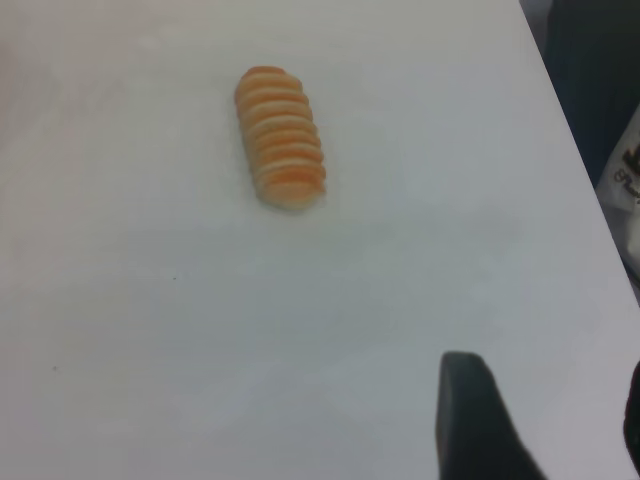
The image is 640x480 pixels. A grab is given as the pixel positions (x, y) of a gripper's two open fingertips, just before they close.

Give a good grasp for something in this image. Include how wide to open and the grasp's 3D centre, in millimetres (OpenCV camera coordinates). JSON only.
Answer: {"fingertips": [[232, 150], [327, 136]], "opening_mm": 85, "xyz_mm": [-30, -89, 534]}

